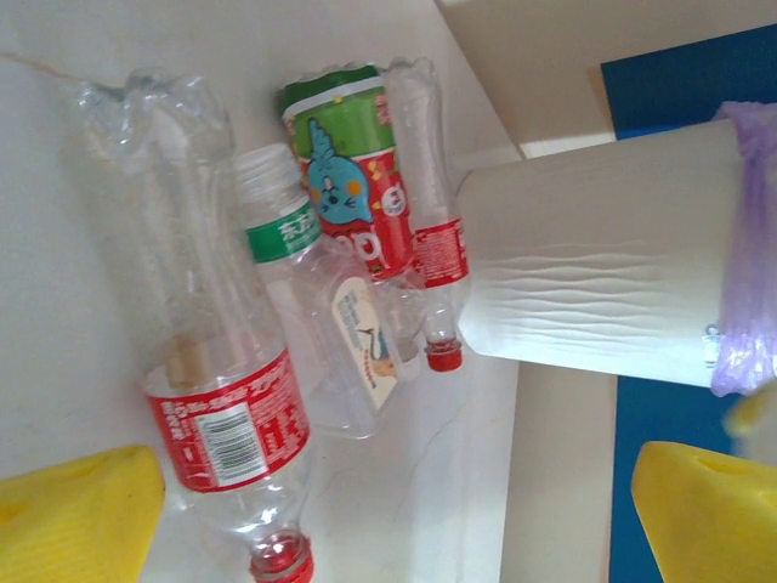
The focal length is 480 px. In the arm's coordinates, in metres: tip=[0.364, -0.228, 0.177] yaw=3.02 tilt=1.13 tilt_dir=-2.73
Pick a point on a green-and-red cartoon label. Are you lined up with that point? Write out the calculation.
Green-and-red cartoon label: at (338, 126)
Spot straight below the gripper: (16, 398)
Error right in the image ≈ 0.125 m
Error up in the image ≈ 0.128 m
Image right, in the arm's axes = (cos(yaw), sin(yaw)) = (cos(3.02), sin(3.02)) = (-0.993, 0.121)
Image up, in the arm's axes = (-sin(yaw), cos(yaw)) = (-0.121, -0.993)
Move = error right * image right + error up * image up = 0.125 * (-0.993, 0.121) + 0.128 * (-0.121, -0.993) = (-0.140, -0.112) m
Goal = tip + move = (0.364, -0.228) + (-0.140, -0.112) = (0.224, -0.340) m
Length of the move = sqrt((-0.140)^2 + (-0.112)^2) = 0.179 m
Lined up (within 0.02 m)? 0.179 >= 0.02, so no
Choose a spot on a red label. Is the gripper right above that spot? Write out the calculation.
Red label: at (231, 436)
Spot straight below the gripper: (16, 398)
Error right in the image ≈ 0.051 m
Error up in the image ≈ -0.019 m
Image right, in the arm's axes = (cos(yaw), sin(yaw)) = (cos(3.02), sin(3.02)) = (-0.993, 0.121)
Image up, in the arm's axes = (-sin(yaw), cos(yaw)) = (-0.121, -0.993)
Move = error right * image right + error up * image up = 0.051 * (-0.993, 0.121) + (-0.019) * (-0.121, -0.993) = (-0.048, 0.025) m
Goal = tip + move = (0.364, -0.228) + (-0.048, 0.025) = (0.316, -0.203) m
Length of the move = sqrt((-0.048)^2 + 0.025^2) = 0.054 m
Lined up (within 0.02 m)? 0.054 >= 0.02, so no
